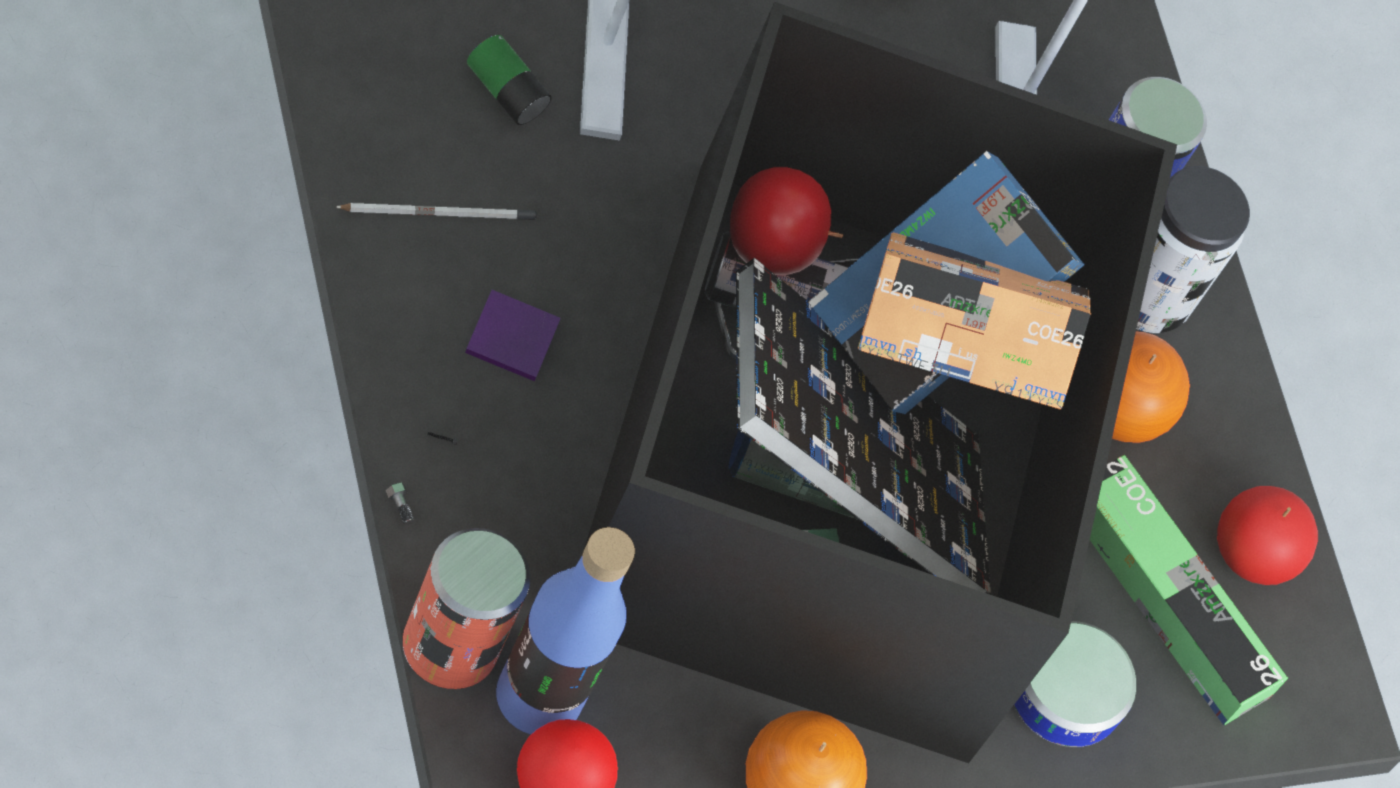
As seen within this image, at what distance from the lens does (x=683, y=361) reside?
267.6cm

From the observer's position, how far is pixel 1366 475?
3599mm

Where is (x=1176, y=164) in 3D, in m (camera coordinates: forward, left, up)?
(2.741, -0.352, 0.170)

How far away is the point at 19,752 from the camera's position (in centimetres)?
314.4

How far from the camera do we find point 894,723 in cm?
255.7

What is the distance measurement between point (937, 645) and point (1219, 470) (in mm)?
387

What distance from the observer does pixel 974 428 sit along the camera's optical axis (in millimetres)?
2706

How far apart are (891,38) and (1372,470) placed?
0.964 m

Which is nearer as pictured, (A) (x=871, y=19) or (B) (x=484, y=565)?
(B) (x=484, y=565)

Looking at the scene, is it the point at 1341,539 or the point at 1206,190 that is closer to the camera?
the point at 1206,190

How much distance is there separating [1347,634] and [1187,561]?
14.2 cm

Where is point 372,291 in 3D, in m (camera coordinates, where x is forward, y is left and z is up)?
(2.646, 0.234, 0.073)

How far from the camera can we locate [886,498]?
8.208 ft

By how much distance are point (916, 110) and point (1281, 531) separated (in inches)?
15.70

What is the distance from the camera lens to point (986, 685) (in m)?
2.478

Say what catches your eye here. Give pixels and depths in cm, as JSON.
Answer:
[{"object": "ball", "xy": [567, 757], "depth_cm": 243.8}, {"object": "pencil", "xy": [440, 211], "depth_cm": 268.3}]

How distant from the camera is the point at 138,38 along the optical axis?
3.506 m

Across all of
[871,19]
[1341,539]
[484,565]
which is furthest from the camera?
[1341,539]
